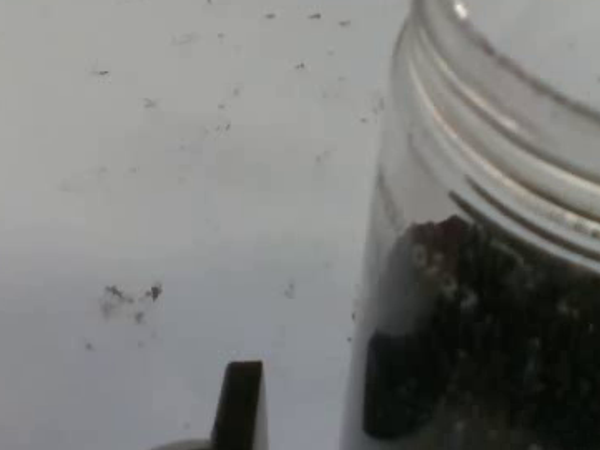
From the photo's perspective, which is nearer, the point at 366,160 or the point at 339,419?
the point at 339,419

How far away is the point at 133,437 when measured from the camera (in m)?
0.27

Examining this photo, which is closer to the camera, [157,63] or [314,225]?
[314,225]

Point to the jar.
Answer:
(595, 251)

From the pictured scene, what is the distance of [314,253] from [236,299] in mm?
30

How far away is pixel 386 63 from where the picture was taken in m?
0.37

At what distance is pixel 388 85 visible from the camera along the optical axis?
0.36m

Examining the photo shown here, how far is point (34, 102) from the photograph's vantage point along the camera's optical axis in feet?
1.15

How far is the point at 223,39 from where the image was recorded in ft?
1.24

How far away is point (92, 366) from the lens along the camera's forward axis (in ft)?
0.92

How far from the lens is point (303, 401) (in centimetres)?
27.5

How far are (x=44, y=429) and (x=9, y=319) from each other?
0.04 meters

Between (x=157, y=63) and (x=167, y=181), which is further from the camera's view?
(x=157, y=63)

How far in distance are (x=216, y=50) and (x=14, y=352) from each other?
0.474ft

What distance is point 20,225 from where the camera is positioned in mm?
314

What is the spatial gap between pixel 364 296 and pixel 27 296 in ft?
0.33

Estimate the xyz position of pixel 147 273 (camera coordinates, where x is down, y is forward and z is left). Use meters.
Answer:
(0.015, 0.303, 0.046)

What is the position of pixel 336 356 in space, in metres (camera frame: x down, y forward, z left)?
(0.037, 0.285, -0.010)
